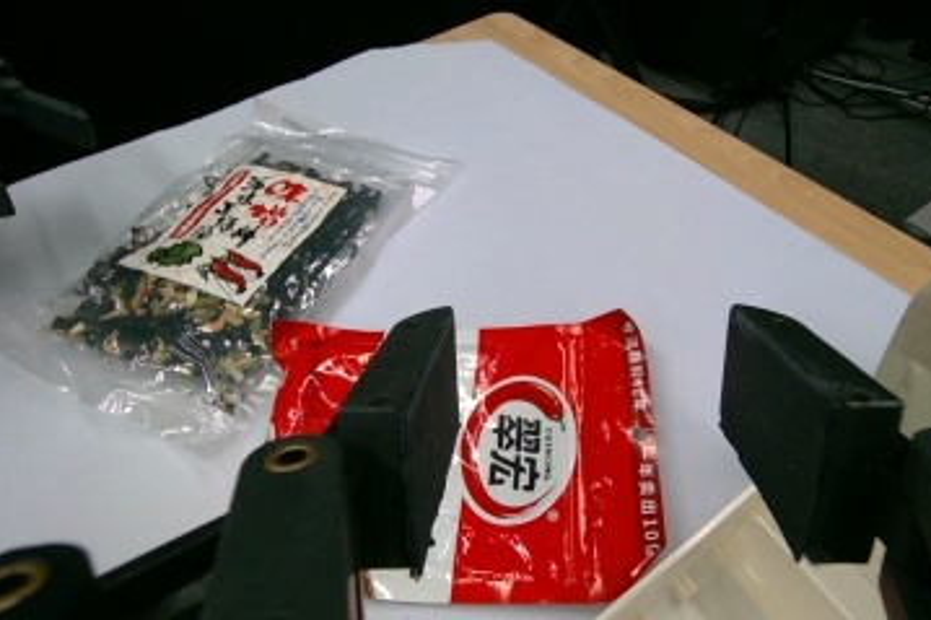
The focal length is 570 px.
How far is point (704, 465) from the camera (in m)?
0.300
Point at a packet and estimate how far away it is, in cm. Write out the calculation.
Pixel: (268, 226)
Edges: (106, 410), (335, 133)
Apparent span = √((335 - 106)² + (410 - 133)²) = 359 px
Real span ≈ 27.0 cm
Depth = focal length × real span / apparent span = 570 × 27.0 / 359 = 42.9 cm
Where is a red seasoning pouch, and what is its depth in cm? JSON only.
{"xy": [551, 535], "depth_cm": 27.0}
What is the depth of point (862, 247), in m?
0.413
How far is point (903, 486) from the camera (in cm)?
6.7
